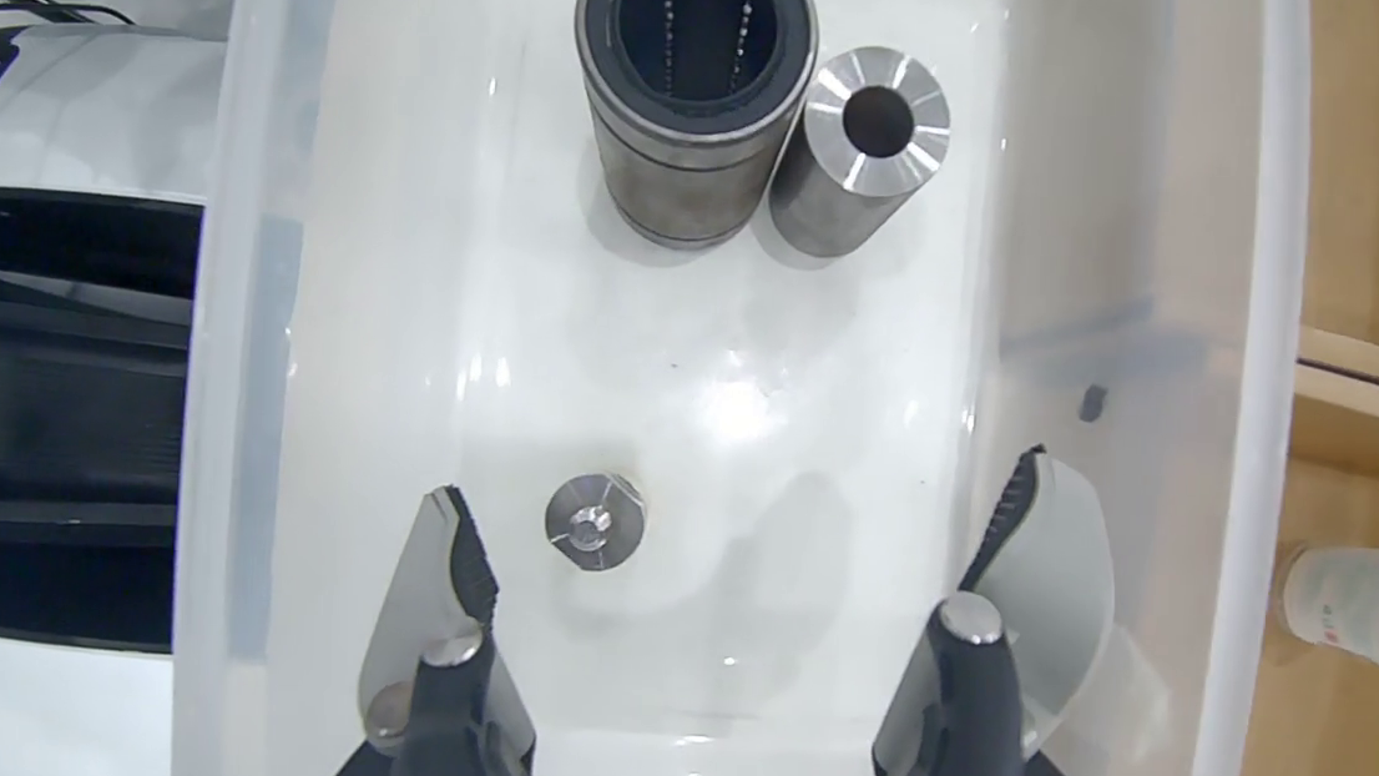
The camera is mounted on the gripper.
<question>Give the 3D distance separating the shorter bright silver metal bushing at (860, 156) and the large dark steel cylindrical bearing at (695, 136).</question>
<answer>1.8 inches.</answer>
<question>Quick one: depth of the small round silver metal stud?</question>
<answer>5.7 inches.</answer>
<question>Depth of the translucent white plastic tray from the viewer?</question>
<answer>4.3 inches.</answer>
<question>Need depth of the shorter bright silver metal bushing from the camera.</question>
<answer>5.7 inches.</answer>
<question>To pick up the small round silver metal stud, how wide is it across?</question>
<answer>1.0 inches.</answer>
